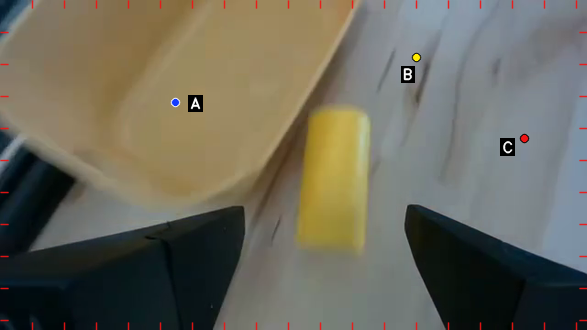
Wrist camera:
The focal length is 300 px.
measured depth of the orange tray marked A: 16.0 centimetres
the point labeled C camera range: 15.3 centimetres
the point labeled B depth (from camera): 16.8 centimetres
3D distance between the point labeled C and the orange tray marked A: 18.5 centimetres
